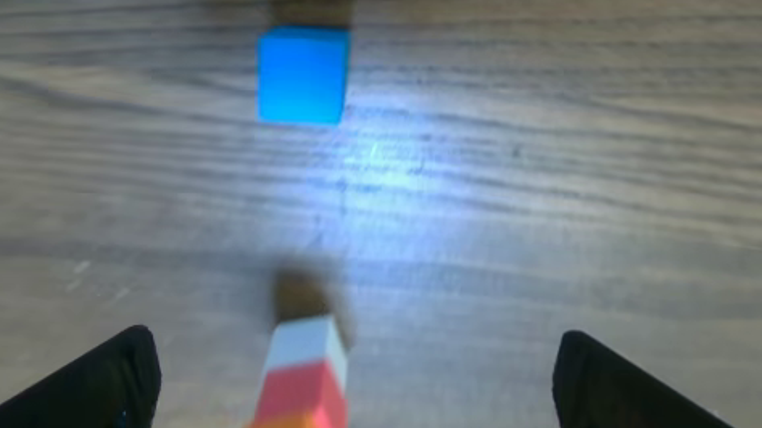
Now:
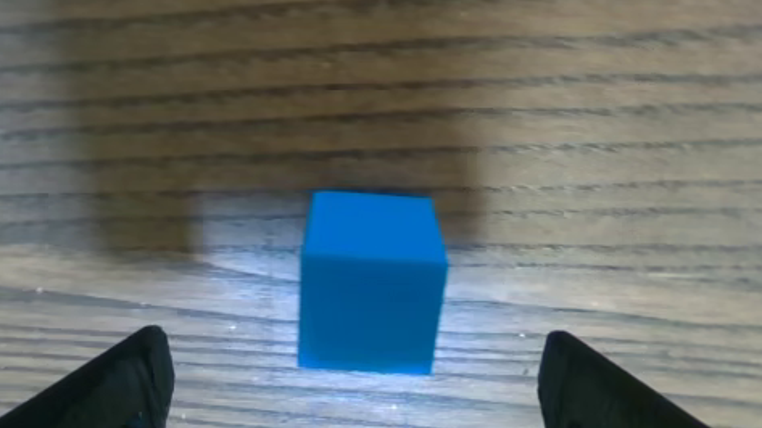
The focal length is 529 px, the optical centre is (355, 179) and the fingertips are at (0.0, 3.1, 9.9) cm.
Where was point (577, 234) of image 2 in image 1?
[445, 58]
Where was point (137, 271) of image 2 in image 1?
[165, 86]
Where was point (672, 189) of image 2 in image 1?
[507, 26]
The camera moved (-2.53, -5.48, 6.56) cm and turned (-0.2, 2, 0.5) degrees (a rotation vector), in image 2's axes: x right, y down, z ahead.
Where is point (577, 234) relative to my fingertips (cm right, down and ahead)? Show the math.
Same point in image 1: (445, 58)
Lens distortion: small
With the camera's turn undone = (445, 58) rotated by (0.2, -2, -0.5) degrees = (425, 56)
Parallax in y = 56 - 234 = -178 px
Pixels from centre = 56 - 179 = -123 px
Depth = (focal length × move down - pixels from centre × move ahead) / parallax = (529 × (-5.48) - (-123) × 6.56) / (-178) = (-2898.92 - (-806.88)) / (-178) = -2092.04 / (-178) = 11.8 cm
Right of the camera = (x - centre x) × depth / focal length = (577 - 355) × 11.8 / 529 = 5.0 cm
Down from the camera = (y - centre y) × depth / focal length = (234 - 179) × 11.8 / 529 = 1.2 cm
From the fingertips = (right, down, depth) - fingertips = (5.0, 1.2, 11.8) - (0.0, 3.1, 9.9) = (5.0, -1.9, 1.9) cm
If I closed now, would that point be between the fingertips? no
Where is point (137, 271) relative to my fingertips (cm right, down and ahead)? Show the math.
Same point in image 1: (165, 86)
Lens distortion: small
With the camera's turn undone = (165, 86) rotated by (0.2, -2, -0.5) degrees = (143, 85)
Parallax in y = 85 - 271 = -186 px
Pixels from centre = 85 - 179 = -94 px
Depth = (focal length × move down - pixels from centre × move ahead) / parallax = (529 × (-5.48) - (-94) × 6.56) / (-186) = (-2898.92 - (-616.64)) / (-186) = -2282.28 / (-186) = 12.3 cm
Right of the camera = (x - centre x) × depth / focal length = (137 - 355) × 12.3 / 529 = -5.1 cm
Down from the camera = (y - centre y) × depth / focal length = (271 - 179) × 12.3 / 529 = 2.1 cm
From the fingertips = (right, down, depth) - fingertips = (-5.1, 2.1, 12.3) - (0.0, 3.1, 9.9) = (-5.1, -1.0, 2.4) cm
If I closed now, would that point be between the fingertips? no
